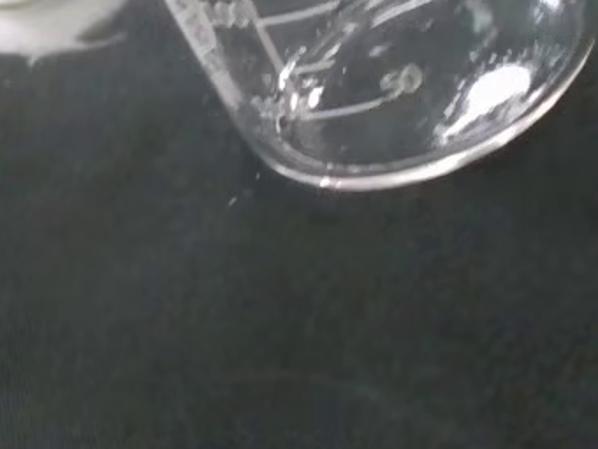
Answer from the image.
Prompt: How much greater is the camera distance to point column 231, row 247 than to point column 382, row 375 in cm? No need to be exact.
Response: 3

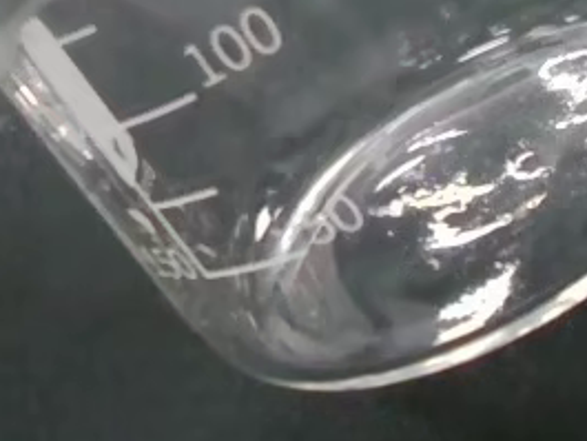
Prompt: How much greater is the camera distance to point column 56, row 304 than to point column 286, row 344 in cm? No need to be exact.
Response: 3

